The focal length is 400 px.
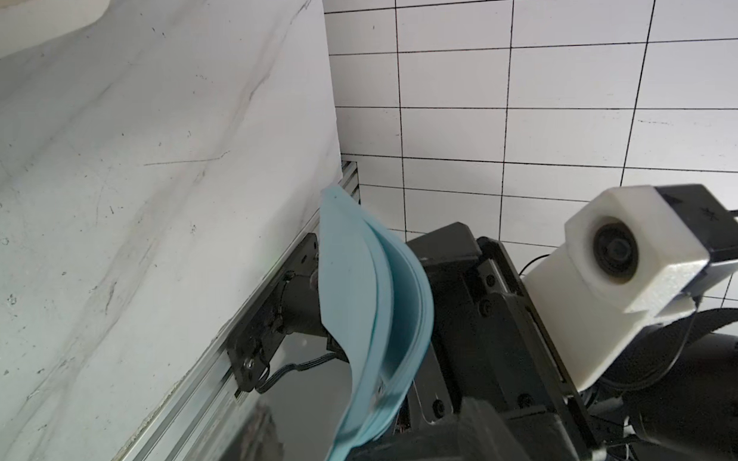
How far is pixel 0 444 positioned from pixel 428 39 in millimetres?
585

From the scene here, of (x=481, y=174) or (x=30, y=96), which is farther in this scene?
(x=481, y=174)

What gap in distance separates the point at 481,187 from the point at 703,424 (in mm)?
491

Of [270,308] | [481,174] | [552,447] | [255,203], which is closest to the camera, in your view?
[552,447]

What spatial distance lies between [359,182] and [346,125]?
0.100m

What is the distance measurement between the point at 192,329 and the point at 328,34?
0.458m

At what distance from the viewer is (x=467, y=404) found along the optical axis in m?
0.096

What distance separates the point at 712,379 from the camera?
0.647 feet

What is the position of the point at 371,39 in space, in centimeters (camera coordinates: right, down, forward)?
(0.5, -27.6, 59.4)

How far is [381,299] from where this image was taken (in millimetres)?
121

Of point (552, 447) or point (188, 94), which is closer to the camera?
point (552, 447)

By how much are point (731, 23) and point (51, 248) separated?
0.716 meters

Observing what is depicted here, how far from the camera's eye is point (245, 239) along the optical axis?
1.382 feet

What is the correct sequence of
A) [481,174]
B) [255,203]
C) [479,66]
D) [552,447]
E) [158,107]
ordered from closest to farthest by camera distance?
[552,447]
[158,107]
[255,203]
[479,66]
[481,174]

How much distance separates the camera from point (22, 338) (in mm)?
220

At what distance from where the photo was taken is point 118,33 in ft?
0.819

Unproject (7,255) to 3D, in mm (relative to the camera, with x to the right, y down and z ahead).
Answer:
(-189, 12, 207)

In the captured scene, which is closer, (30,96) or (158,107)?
(30,96)

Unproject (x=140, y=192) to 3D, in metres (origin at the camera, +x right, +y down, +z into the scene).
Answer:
(-0.164, -0.027, 0.284)

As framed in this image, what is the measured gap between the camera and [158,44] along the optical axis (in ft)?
0.925

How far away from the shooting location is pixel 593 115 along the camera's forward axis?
1.851 feet

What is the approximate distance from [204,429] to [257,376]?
0.258ft

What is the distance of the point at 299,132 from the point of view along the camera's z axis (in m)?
0.515
